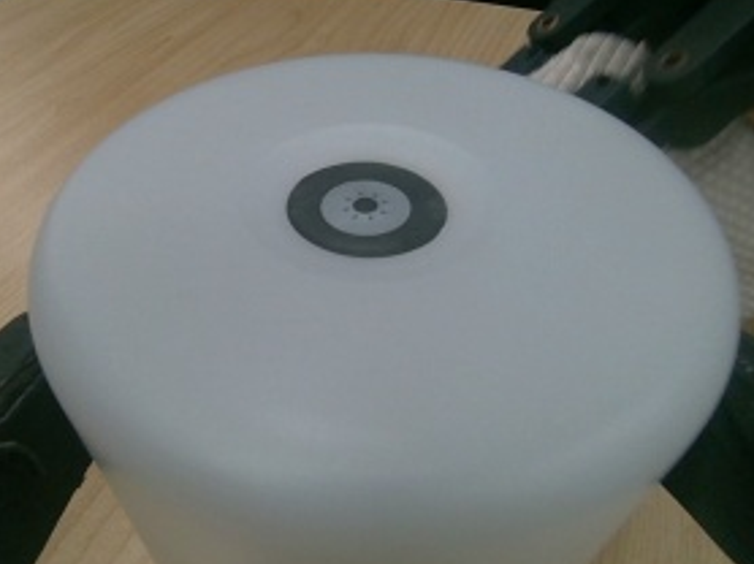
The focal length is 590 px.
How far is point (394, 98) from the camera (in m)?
0.08
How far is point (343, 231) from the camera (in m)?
0.06
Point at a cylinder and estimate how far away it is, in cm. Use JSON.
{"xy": [383, 332], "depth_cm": 5.4}
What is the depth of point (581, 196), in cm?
6.6
